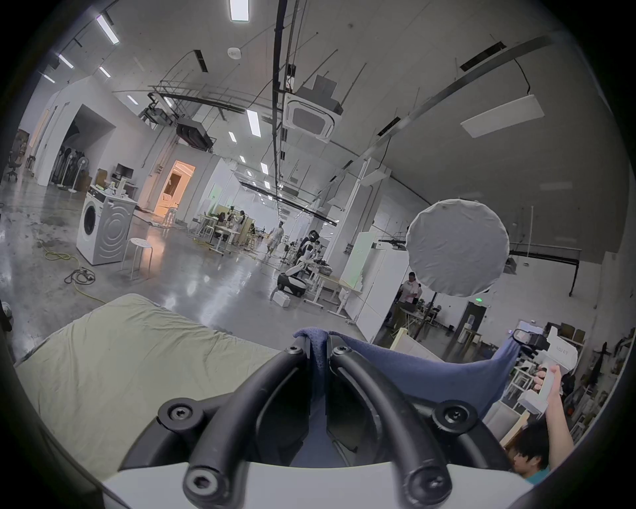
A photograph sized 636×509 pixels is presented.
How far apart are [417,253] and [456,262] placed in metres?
0.324

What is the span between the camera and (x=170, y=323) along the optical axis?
812 mm

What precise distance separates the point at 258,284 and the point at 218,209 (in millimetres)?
4202

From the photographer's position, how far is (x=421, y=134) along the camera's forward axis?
3853mm

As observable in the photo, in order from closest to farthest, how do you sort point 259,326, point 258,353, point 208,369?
1. point 208,369
2. point 258,353
3. point 259,326

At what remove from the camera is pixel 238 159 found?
6945mm

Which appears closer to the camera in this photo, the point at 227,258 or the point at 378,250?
the point at 378,250

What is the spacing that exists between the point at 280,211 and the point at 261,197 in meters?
0.984

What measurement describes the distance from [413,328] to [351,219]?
13.099ft

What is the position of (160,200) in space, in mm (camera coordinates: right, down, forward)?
(-5917, -2061, 5259)

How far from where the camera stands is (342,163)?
7108 mm

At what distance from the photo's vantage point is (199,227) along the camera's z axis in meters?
5.778

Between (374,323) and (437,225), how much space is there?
2.432 metres

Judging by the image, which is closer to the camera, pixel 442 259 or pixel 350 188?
pixel 442 259

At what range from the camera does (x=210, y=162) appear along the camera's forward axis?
5738 mm

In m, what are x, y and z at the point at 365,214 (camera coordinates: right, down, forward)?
(1.673, -1.444, 6.408)

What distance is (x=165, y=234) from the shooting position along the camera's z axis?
13.486 ft

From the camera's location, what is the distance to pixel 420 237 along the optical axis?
129.7 cm

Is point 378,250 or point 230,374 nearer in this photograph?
point 230,374

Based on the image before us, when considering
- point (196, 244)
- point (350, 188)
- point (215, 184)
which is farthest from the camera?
point (350, 188)

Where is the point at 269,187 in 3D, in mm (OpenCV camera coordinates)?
(-2027, -2812, 7295)

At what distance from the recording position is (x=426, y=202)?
696.4 cm

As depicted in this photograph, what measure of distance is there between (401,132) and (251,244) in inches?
247.46
